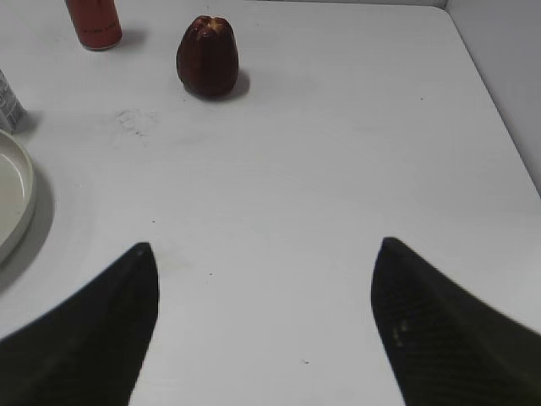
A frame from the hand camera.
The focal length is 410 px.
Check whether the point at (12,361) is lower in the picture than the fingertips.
yes
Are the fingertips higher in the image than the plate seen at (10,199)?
no
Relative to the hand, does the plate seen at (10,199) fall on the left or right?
left
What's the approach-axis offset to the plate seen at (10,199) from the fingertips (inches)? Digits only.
9.4
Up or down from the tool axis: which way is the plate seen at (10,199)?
down
